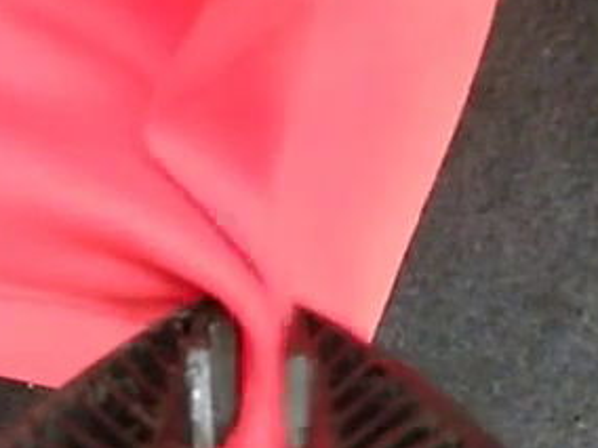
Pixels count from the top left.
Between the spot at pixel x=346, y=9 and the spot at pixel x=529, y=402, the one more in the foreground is the spot at pixel x=346, y=9.
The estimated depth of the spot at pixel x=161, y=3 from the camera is 14.4 cm.
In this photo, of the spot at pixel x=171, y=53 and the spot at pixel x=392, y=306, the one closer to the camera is the spot at pixel x=171, y=53.
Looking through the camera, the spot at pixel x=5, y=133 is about 14.3 cm away.
